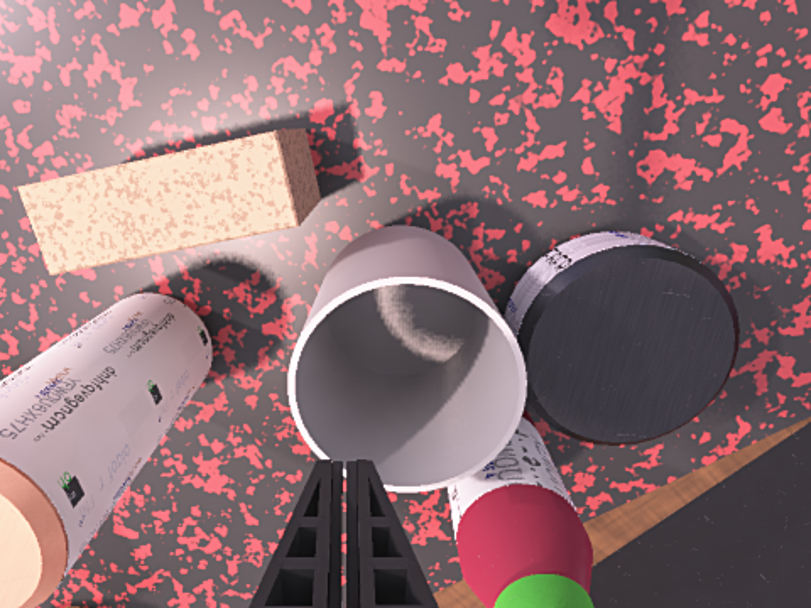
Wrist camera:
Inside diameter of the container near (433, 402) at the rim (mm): 68mm
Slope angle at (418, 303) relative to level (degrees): 0°
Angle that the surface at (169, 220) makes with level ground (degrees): 0°
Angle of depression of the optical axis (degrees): 72°
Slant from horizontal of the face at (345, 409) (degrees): 90°
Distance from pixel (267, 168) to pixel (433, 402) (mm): 115mm
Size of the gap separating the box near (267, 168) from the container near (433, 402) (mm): 22mm
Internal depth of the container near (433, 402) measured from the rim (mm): 82mm
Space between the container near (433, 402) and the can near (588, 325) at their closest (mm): 10mm
